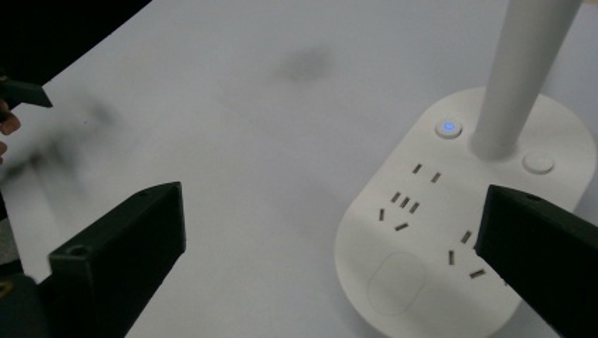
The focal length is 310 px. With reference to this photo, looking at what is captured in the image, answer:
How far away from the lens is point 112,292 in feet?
0.20

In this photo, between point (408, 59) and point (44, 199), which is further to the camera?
point (44, 199)

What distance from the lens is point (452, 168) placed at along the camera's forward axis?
0.19m

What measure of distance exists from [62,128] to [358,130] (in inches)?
16.33

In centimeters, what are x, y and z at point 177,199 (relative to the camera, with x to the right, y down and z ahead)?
(-3.5, 0.9, 8.9)

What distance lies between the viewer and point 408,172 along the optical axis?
0.638 ft

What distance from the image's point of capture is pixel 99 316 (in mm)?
58

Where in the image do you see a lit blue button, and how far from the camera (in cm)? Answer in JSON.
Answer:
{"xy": [447, 128], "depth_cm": 20.0}

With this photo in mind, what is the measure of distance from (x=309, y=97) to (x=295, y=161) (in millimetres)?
72

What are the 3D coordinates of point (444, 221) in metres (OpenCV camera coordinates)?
(0.082, 0.030, 0.171)

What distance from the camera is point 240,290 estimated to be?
222 mm

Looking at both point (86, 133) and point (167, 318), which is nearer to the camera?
point (167, 318)

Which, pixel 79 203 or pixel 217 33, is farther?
pixel 217 33

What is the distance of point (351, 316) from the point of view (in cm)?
18.9

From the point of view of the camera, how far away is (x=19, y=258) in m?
0.34

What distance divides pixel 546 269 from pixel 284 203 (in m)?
0.19

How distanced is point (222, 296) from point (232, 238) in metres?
0.04

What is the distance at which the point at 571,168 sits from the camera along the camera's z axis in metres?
0.17
